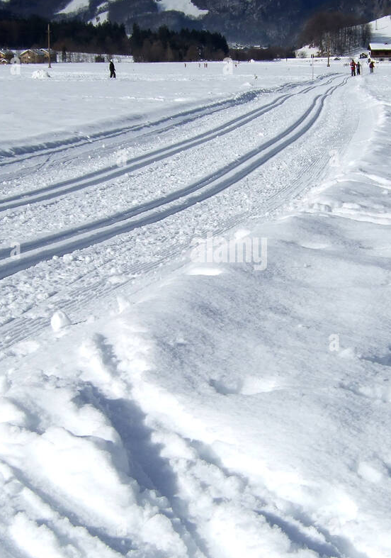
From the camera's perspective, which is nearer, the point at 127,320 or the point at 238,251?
the point at 127,320

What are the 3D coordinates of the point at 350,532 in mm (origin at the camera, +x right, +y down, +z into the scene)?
(582, 950, 2648)

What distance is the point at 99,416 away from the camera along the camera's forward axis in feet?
11.0

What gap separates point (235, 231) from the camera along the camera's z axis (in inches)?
280

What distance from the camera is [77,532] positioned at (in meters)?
2.69

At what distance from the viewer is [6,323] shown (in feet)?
15.9

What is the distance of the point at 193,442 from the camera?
3.30 meters

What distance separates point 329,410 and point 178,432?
733 millimetres

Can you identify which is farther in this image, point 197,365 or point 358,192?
point 358,192

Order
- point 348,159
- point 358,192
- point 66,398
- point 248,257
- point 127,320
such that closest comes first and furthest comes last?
point 66,398 < point 127,320 < point 248,257 < point 358,192 < point 348,159

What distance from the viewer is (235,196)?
900cm

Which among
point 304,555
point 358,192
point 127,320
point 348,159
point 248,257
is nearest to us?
point 304,555

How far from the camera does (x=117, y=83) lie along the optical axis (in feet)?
150

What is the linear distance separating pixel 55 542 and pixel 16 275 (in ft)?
11.5

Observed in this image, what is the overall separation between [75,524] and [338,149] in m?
11.3

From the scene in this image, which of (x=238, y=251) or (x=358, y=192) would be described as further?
(x=358, y=192)

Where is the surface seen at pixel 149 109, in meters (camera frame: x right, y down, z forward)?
(-1.42, -5.30, 22.46)

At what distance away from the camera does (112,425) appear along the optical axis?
11.0 feet

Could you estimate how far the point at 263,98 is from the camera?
29720 millimetres

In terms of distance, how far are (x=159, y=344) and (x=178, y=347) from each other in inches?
4.3

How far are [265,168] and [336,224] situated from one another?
3922 millimetres

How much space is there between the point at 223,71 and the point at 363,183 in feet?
239

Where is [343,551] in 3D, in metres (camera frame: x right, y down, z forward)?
(0.54, 1.00, 2.58)
